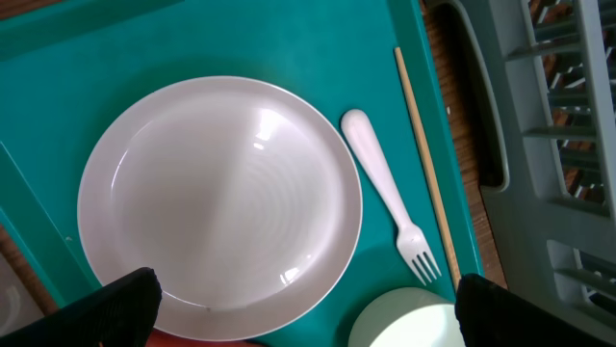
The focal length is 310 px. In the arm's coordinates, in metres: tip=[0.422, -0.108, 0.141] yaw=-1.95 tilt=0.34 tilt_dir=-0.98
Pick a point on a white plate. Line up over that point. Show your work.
White plate: at (220, 208)
Spot straight below the gripper: (269, 187)
Gap right in the image ≈ -0.036 m
Gap up in the image ≈ -0.014 m
Image right, in the arm's axes = (cos(yaw), sin(yaw)) = (cos(-1.95), sin(-1.95)) = (-0.370, -0.929)
Image up, in the arm's axes = (-sin(yaw), cos(yaw)) = (0.929, -0.370)
Move = gap right * image right + gap up * image up = -0.036 * (-0.370, -0.929) + (-0.014) * (0.929, -0.370) = (0.000, 0.039) m
Goal = tip + move = (0.422, -0.108) + (0.000, 0.039) = (0.422, -0.069) m
Length of the move = sqrt(0.000^2 + 0.039^2) = 0.039 m
Lined up before the move (within 0.02 m)? 0.039 >= 0.02, so no
